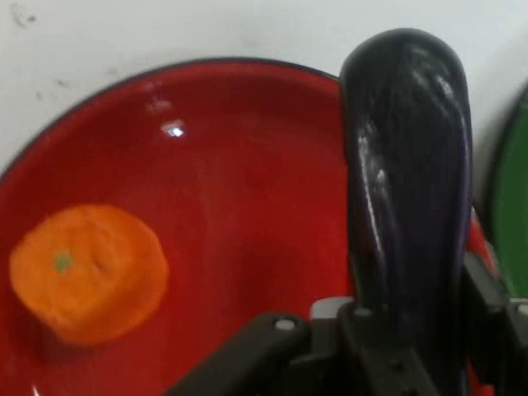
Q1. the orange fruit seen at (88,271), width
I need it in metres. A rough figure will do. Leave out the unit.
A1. 0.06

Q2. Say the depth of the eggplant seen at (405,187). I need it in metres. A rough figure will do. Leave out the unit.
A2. 0.16

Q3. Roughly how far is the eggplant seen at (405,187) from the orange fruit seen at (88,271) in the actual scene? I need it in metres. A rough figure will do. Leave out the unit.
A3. 0.18

